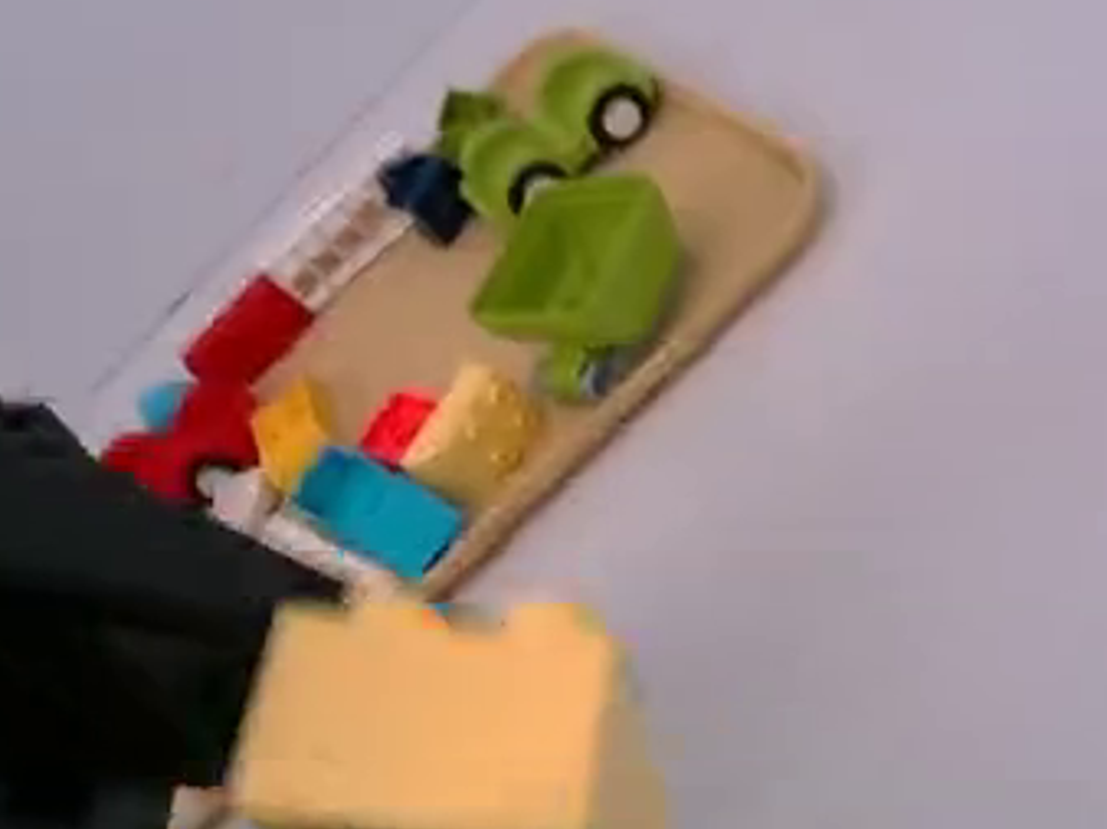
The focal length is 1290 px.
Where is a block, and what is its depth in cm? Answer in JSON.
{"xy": [476, 437], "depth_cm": 47.3}
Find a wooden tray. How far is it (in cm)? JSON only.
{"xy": [397, 329], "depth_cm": 60.5}
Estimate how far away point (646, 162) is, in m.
0.55
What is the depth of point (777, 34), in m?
0.55
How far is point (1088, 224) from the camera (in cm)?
39.0
